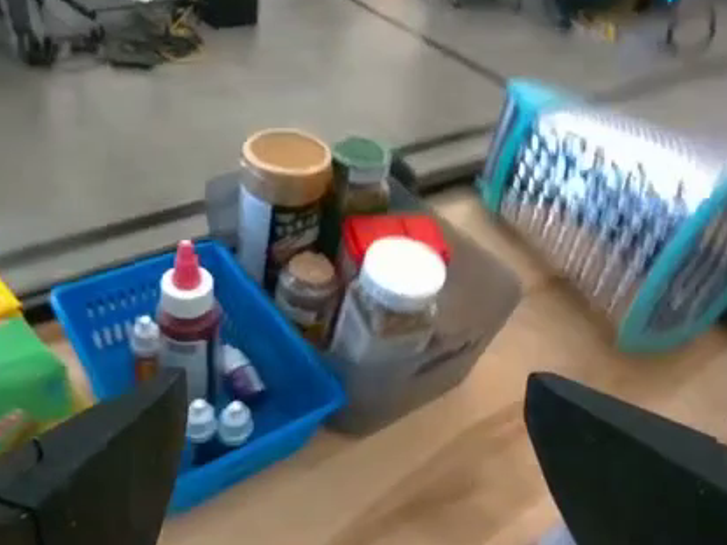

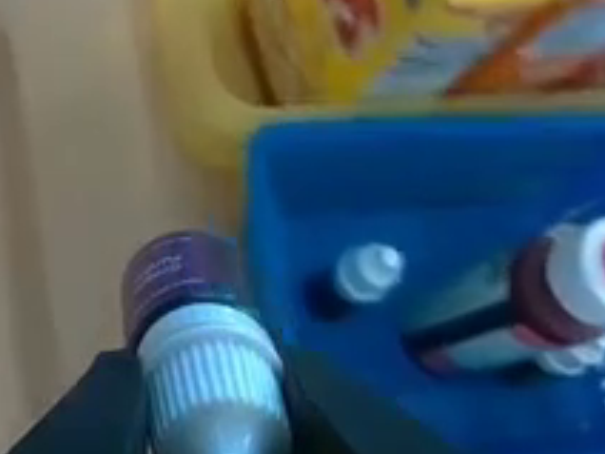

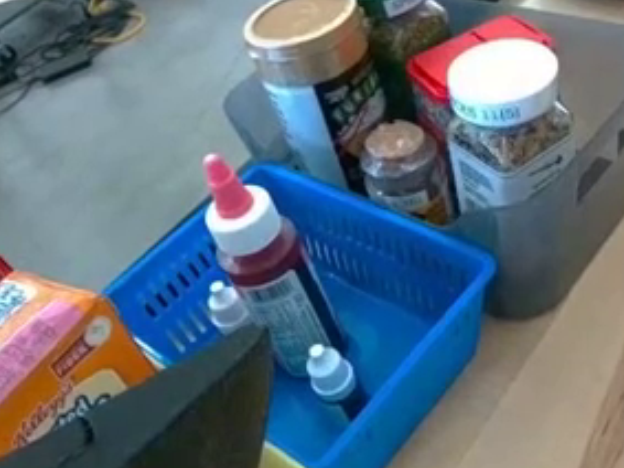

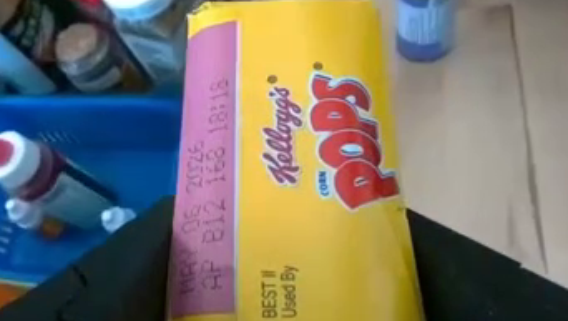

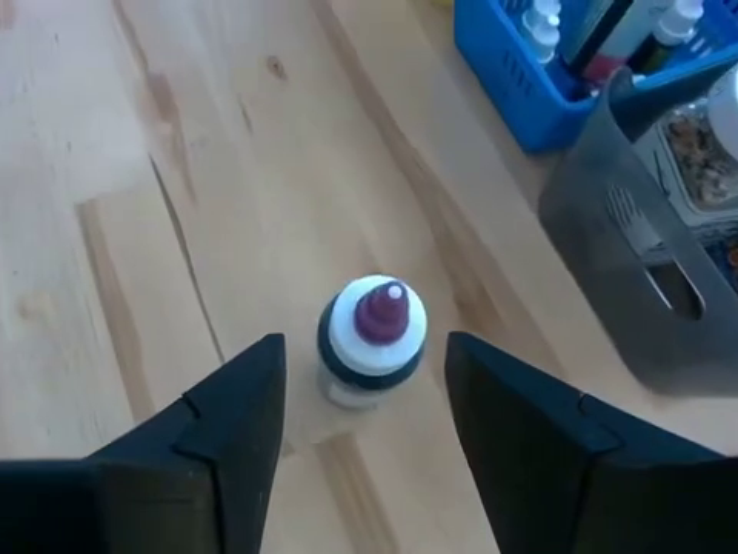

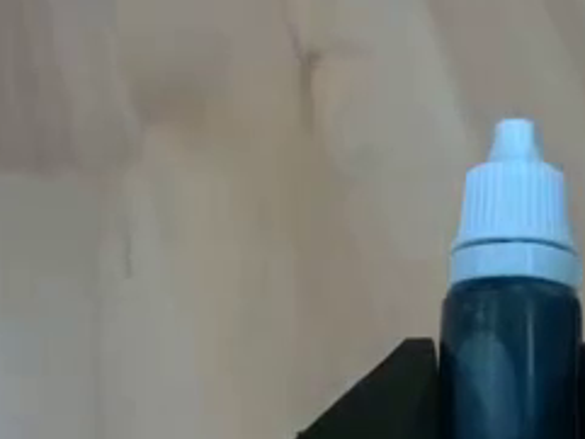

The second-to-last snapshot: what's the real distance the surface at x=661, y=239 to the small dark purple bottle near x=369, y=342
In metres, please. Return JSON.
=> {"answer_m": 0.124}
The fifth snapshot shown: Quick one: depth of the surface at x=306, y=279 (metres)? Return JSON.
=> {"answer_m": 0.244}
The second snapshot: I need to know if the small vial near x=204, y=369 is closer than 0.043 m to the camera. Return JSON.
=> {"answer": false}
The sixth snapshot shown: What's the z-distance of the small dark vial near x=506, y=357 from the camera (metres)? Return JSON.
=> {"answer_m": 0.093}
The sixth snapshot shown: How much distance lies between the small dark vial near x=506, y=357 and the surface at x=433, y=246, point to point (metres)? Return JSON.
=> {"answer_m": 0.113}
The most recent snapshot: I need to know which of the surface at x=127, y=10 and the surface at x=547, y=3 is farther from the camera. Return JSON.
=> {"answer": "surface at x=547, y=3"}
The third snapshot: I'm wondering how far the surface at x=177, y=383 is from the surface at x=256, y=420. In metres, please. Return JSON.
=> {"answer_m": 0.018}
